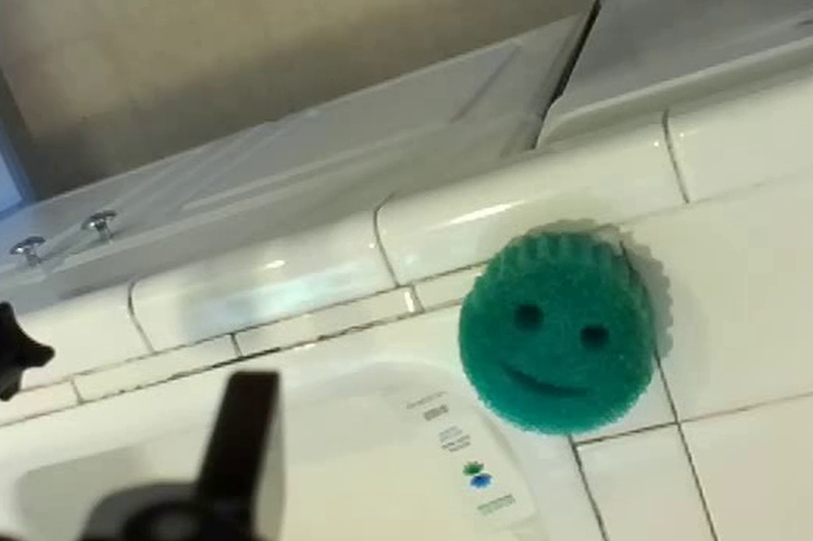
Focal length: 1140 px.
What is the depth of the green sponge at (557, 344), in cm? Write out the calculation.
True size ≈ 10.0 cm
Edge pixels: (557, 233), (557, 433)
Size in the image = 433 − 233 = 200 px
Distance = focal length × true size ÷ size in the image = 1140 × 10.0 ÷ 200 = 57.0 cm
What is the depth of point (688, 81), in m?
0.601
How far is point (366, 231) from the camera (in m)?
0.607
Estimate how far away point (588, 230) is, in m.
0.573
